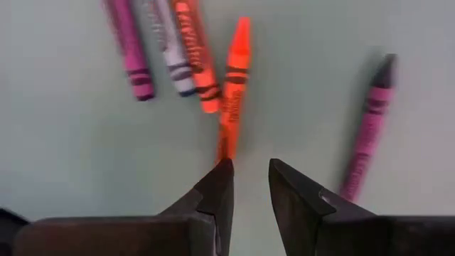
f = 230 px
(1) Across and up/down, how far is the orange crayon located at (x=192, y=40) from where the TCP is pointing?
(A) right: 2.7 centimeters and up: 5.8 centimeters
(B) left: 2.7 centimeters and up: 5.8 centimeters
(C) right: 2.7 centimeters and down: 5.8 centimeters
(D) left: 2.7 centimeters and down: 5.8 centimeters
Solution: B
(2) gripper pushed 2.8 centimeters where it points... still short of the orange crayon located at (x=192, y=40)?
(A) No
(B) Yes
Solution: A
